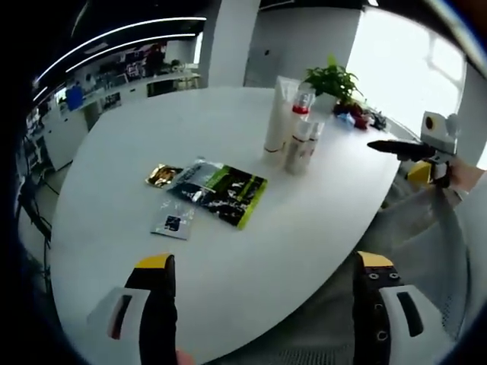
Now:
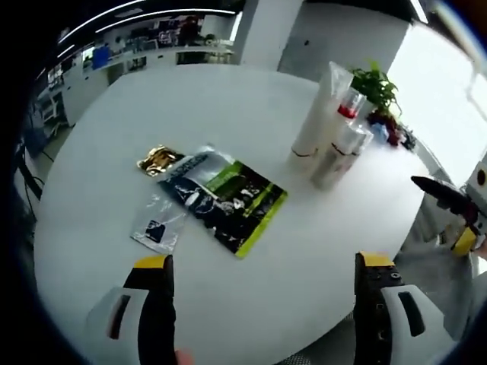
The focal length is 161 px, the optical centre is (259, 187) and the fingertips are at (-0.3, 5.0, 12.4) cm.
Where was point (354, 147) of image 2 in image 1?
[311, 134]
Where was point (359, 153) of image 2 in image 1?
[316, 138]
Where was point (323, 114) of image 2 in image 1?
[282, 115]
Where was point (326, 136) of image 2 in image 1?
[287, 132]
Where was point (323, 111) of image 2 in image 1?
[281, 113]
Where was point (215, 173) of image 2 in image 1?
[210, 176]
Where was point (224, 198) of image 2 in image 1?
[220, 191]
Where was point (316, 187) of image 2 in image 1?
[289, 173]
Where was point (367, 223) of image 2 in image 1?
[340, 192]
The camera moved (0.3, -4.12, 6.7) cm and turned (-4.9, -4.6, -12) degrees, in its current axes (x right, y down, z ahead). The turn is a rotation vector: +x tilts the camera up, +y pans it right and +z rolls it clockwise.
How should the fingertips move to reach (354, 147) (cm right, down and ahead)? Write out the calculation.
Match in image 1: (311, 134)
Lens distortion: too large to triangulate
Depth by eye ≈ 20.3 cm
Right of the camera ≈ 14.1 cm
Down from the camera ≈ -5.9 cm
Offset = (right, down, depth) - fingertips = (14.1, -5.9, 20.3) - (-0.3, 5.0, 12.4) = (14.4, -10.9, 7.9) cm
Between the fingers? no
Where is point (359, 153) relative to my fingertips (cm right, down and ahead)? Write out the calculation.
Match in image 1: (316, 138)
Lens distortion: too large to triangulate
Depth by eye ≈ 21.0 cm
Right of the camera ≈ 15.4 cm
Down from the camera ≈ -5.3 cm
Offset = (right, down, depth) - fingertips = (15.4, -5.3, 21.0) - (-0.3, 5.0, 12.4) = (15.7, -10.3, 8.6) cm
Between the fingers? no
